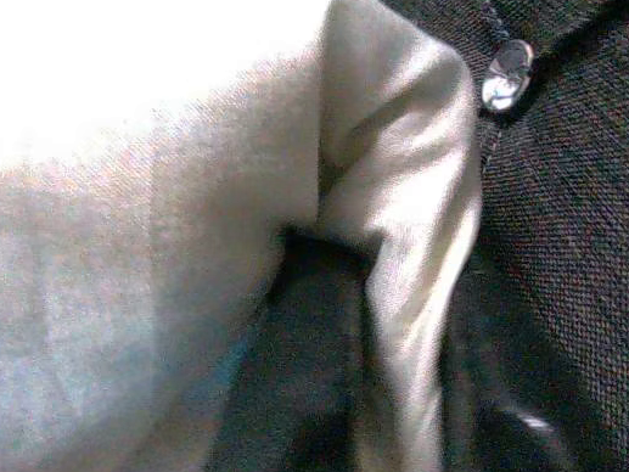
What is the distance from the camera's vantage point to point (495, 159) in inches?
3.81

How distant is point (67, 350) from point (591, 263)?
0.254 feet

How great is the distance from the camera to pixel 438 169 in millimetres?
72

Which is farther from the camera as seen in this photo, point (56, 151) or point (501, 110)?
point (501, 110)

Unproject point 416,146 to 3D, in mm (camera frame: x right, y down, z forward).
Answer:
(15, -13, 72)

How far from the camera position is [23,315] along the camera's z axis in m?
0.064

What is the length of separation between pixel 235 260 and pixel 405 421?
32mm

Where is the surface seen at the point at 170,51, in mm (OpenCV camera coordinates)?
(-18, -23, 63)

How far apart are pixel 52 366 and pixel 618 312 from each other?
0.263 feet

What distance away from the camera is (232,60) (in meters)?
0.062

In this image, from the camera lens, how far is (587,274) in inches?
3.07

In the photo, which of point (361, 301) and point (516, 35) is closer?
point (361, 301)

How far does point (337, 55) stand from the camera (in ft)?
0.210

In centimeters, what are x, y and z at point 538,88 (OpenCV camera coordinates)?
(4.1, -2.7, 8.8)

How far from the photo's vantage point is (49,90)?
0.065 meters

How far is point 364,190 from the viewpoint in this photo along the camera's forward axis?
0.240 feet

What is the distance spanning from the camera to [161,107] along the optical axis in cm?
6.1

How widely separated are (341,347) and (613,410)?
4.7cm

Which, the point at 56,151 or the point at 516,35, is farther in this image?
the point at 516,35

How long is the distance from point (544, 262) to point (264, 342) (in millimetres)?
52

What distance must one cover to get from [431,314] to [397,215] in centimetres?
1.5
